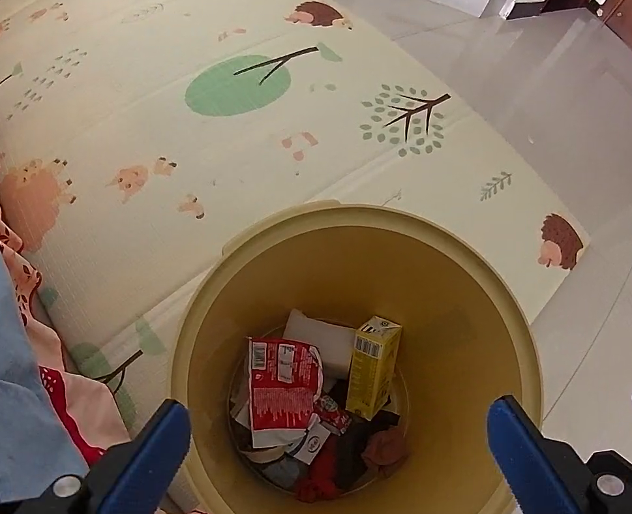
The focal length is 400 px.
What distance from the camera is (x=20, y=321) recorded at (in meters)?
0.260

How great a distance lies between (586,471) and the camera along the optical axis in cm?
6.6

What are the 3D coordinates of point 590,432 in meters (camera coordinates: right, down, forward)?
(0.494, 0.306, 0.547)

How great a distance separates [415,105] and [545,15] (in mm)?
1079

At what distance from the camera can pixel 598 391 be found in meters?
0.583

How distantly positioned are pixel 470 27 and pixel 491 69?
201 millimetres

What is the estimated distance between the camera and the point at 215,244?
56.9cm

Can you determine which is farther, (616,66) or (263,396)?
(616,66)

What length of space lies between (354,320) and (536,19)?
1.425 meters

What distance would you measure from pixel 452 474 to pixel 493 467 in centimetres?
6.2

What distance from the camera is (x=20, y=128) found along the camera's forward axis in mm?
599

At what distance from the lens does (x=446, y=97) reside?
2.604 ft

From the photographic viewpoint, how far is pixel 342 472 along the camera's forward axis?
0.434 m

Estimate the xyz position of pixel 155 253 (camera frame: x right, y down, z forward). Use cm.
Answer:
(-23.2, -0.9, 54.8)

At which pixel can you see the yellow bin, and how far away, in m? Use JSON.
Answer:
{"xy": [466, 290], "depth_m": 0.328}

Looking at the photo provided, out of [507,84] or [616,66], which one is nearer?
[507,84]

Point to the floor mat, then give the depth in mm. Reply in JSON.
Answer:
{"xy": [207, 119], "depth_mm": 660}

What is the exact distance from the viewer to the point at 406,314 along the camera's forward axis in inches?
16.54

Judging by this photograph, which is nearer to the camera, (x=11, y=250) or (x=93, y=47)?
(x=11, y=250)
